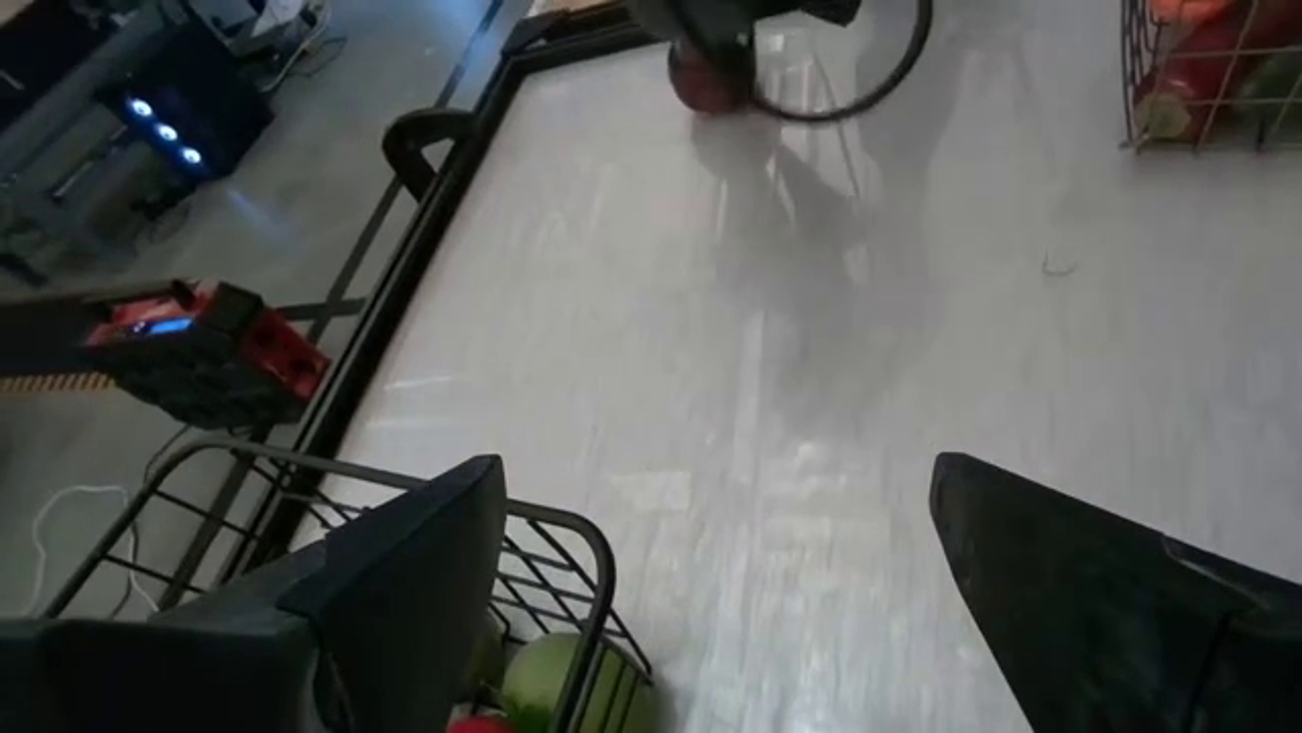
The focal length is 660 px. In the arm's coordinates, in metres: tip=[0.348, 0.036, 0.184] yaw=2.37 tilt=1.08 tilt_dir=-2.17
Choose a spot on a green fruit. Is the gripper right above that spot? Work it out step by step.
Green fruit: at (540, 664)
Spot straight below the gripper: below the picture
Offset right in the picture ≈ -0.109 m
Offset up in the picture ≈ 0.023 m
Picture right, in the arm's axes = (cos(yaw), sin(yaw)) = (cos(2.37), sin(2.37)) = (-0.717, 0.697)
Picture up, in the arm's axes = (-sin(yaw), cos(yaw)) = (-0.697, -0.717)
Move = offset right * picture right + offset up * picture up = -0.109 * (-0.717, 0.697) + 0.023 * (-0.697, -0.717) = (0.062, -0.092) m
Goal = tip + move = (0.348, 0.036) + (0.062, -0.092) = (0.410, -0.056) m
Distance to move = sqrt(0.062^2 + (-0.092)^2) = 0.111 m
Lined up (within 0.02 m)? 0.111 >= 0.02, so no
